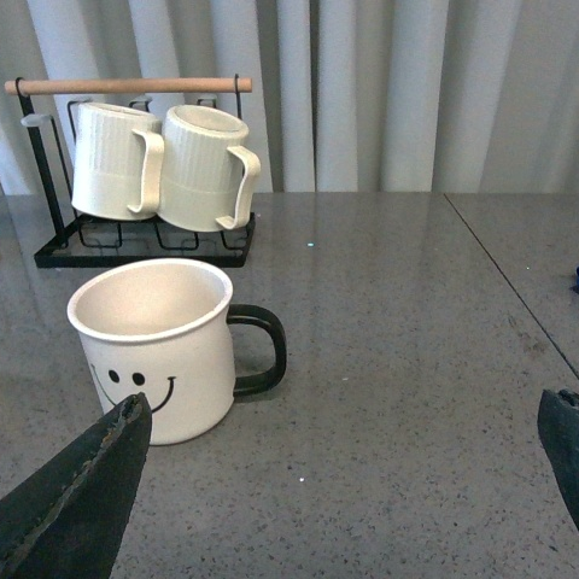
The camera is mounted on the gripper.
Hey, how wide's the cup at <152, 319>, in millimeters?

Maybe 110 mm.

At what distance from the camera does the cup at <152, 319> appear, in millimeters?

The depth is 335 mm.

